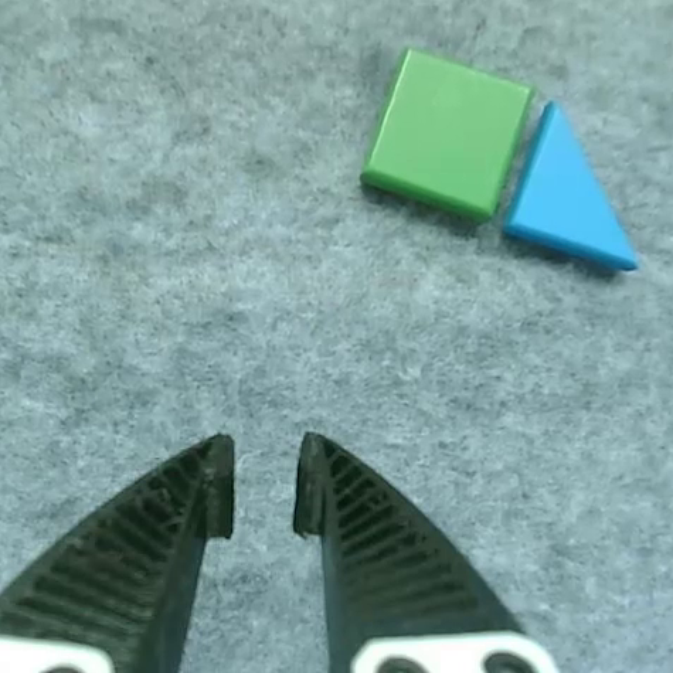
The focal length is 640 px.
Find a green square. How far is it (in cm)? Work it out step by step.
Position in the image: (452, 116)
Edges: (425, 200), (469, 68)
Apparent size = sqrt((469 - 425)**2 + (200 - 68)**2) = 139 px
Physical size ~ 3.7 cm
Depth = focal length * physical size / apparent size = 640 * 3.7 / 139 = 17.0 cm
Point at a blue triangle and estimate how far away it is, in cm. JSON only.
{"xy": [563, 211], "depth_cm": 16.7}
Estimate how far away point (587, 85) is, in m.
0.173
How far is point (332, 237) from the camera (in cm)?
17.2
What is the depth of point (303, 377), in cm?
16.9
